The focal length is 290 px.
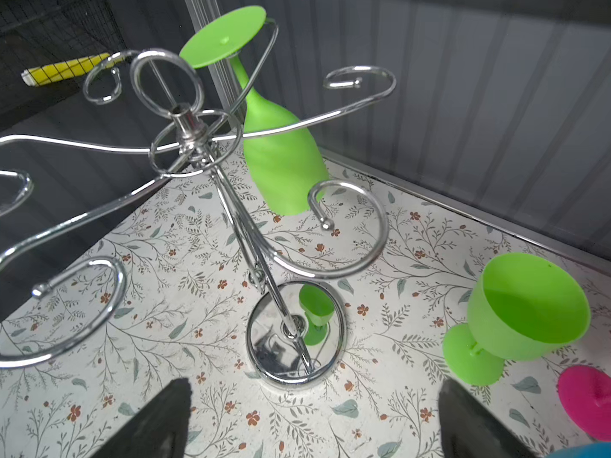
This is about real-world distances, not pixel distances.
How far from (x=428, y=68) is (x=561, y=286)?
1.056 feet

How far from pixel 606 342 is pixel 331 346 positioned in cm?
35.8

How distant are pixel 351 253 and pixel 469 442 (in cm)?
41.5

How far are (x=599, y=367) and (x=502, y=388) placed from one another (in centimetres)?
12.4

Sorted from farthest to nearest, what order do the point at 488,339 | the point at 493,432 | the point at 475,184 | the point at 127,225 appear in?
1. the point at 127,225
2. the point at 475,184
3. the point at 488,339
4. the point at 493,432

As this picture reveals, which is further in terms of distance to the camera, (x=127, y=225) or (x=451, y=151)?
(x=127, y=225)

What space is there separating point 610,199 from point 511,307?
23.8 centimetres

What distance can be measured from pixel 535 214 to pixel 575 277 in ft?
0.350

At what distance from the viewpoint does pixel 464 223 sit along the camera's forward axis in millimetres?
491

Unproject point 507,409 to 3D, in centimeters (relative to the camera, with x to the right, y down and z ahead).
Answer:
(24.3, 20.4, 33.8)

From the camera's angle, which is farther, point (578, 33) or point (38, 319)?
point (38, 319)

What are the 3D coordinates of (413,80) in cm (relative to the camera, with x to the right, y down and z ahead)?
(17.0, -21.9, 44.6)

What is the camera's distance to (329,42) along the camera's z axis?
1.624 feet

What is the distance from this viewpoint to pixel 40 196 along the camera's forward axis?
20.64 inches

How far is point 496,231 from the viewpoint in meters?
0.473

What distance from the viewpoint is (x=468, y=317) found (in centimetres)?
29.8

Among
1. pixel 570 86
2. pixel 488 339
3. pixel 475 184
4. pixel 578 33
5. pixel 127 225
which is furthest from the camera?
pixel 127 225

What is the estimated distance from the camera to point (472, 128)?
438 mm

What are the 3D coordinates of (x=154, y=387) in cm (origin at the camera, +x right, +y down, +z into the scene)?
(-21.2, 21.0, 41.3)

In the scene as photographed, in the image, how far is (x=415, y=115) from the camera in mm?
483

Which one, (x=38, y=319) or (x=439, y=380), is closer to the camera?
(x=439, y=380)

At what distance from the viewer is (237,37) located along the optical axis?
220 millimetres

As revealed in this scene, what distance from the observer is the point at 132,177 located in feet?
2.090
